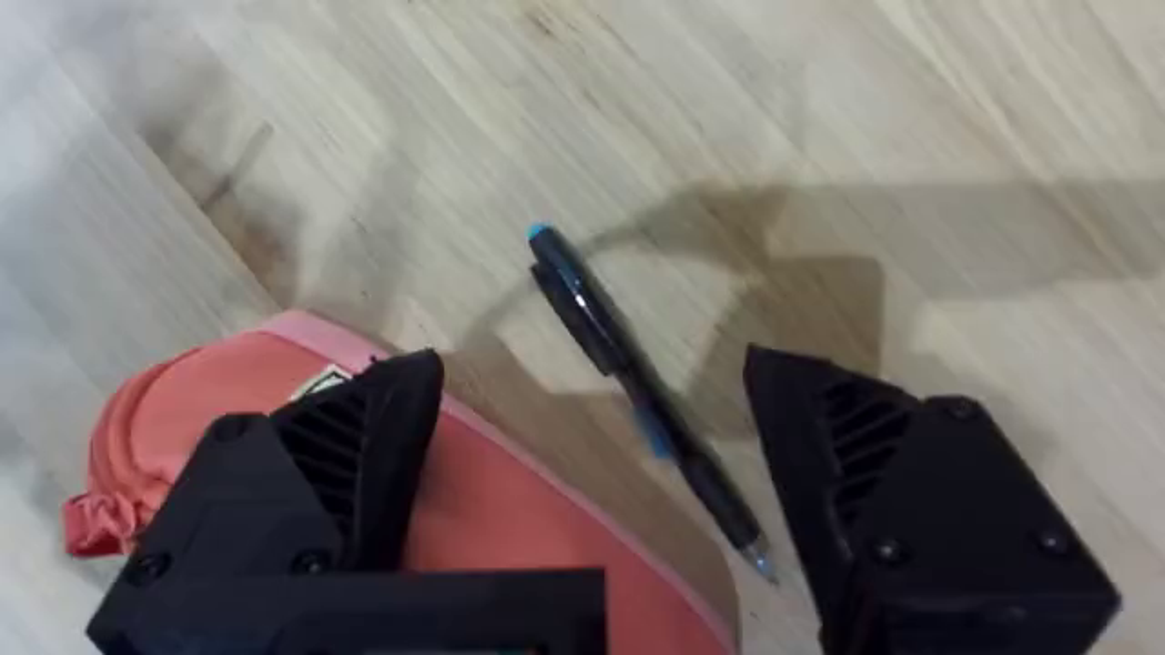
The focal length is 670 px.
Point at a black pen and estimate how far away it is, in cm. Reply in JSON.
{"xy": [638, 392], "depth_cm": 22.9}
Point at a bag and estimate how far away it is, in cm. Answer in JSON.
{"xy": [182, 419], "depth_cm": 20.1}
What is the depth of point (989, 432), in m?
0.139
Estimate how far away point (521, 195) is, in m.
0.237
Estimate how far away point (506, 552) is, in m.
0.204
